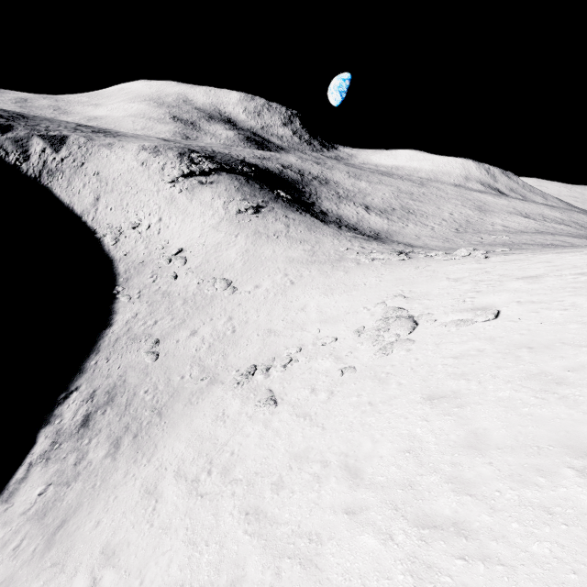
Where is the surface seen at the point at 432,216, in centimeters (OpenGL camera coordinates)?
(3024, 1667, -6388)

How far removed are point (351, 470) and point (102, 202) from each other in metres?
49.9

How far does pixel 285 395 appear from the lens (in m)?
14.3

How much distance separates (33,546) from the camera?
10062mm

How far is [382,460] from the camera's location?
829cm

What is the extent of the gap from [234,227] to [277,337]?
26147 mm

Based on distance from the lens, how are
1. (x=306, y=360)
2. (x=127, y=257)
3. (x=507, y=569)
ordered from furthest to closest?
(x=127, y=257) > (x=306, y=360) > (x=507, y=569)

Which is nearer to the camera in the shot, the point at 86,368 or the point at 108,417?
the point at 108,417

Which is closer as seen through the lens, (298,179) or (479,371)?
(479,371)

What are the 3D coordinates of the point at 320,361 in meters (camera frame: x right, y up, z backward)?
(1.47, -3.71, -15.95)

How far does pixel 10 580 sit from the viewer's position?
356 inches

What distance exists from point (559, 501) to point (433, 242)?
44746mm

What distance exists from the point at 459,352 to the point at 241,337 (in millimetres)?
15725

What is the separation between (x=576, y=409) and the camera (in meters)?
6.86

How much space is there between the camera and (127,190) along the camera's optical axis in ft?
149

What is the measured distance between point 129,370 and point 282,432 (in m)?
14.9

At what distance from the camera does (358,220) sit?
56844 millimetres

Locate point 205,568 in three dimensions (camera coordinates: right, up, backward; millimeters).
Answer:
(-2269, -7115, -7602)

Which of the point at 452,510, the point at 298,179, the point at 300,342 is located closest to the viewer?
the point at 452,510

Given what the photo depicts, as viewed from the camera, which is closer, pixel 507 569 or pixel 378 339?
pixel 507 569

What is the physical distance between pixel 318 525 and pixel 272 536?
53.5 inches

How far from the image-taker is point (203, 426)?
14375 millimetres

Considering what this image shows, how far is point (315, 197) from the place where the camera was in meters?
64.8
